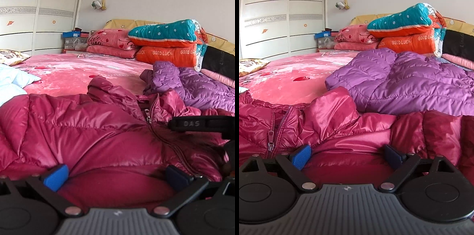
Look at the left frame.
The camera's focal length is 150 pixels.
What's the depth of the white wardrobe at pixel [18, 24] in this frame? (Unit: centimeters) 141.3 cm
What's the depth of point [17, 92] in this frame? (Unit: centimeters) 21.2 cm
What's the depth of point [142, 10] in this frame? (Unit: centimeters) 155.7 cm
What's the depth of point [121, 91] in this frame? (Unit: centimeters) 22.5 cm
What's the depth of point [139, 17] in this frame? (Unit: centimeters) 161.7 cm
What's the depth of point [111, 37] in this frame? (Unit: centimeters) 137.6 cm
